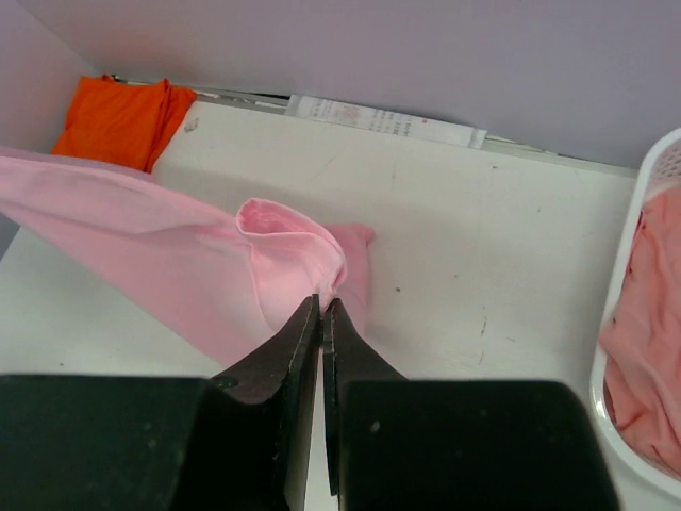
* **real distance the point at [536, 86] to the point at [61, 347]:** 77 cm
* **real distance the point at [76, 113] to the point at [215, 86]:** 29 cm
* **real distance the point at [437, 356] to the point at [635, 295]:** 21 cm
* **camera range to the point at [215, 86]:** 75 cm
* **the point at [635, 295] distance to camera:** 38 cm
